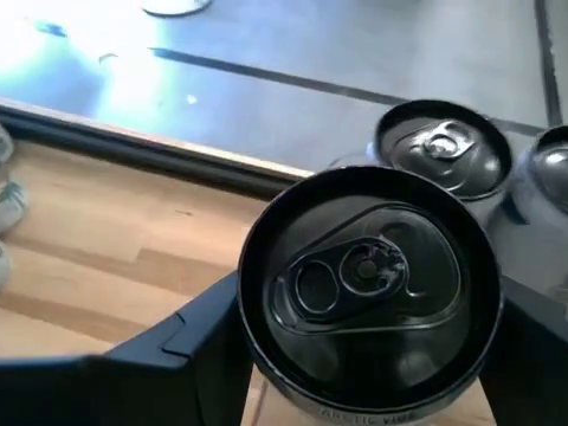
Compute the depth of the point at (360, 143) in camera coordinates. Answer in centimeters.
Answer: Estimated at 156.8 cm.
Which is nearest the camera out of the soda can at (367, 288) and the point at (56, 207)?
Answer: The closer one is the soda can at (367, 288).
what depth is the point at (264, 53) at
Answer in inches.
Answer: 77.4 in or so.
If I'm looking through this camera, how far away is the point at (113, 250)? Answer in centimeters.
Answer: The depth is 30.7 cm.
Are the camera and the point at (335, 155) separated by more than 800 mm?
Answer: yes
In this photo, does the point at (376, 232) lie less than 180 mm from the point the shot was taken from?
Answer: yes
